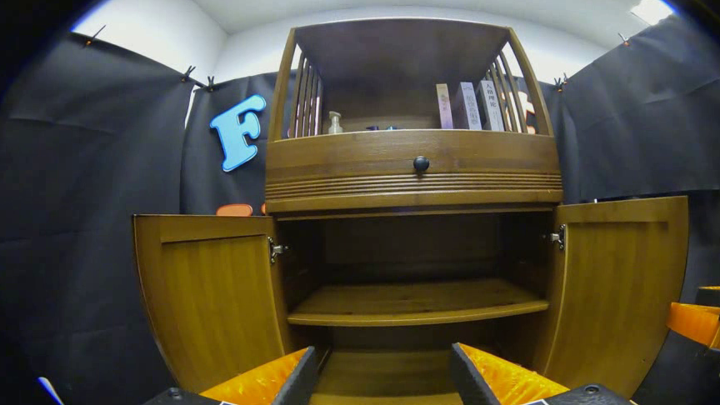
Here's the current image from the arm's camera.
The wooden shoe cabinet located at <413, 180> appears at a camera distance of 42.1 centimetres.
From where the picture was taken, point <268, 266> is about 40.5 centimetres away.
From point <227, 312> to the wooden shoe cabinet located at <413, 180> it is 35.1 centimetres.
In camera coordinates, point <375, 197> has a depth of 42.4 centimetres.
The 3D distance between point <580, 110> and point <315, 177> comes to 122.6 centimetres.
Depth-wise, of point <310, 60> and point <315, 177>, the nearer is point <315, 177>.
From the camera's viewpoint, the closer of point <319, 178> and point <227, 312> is point <227, 312>.
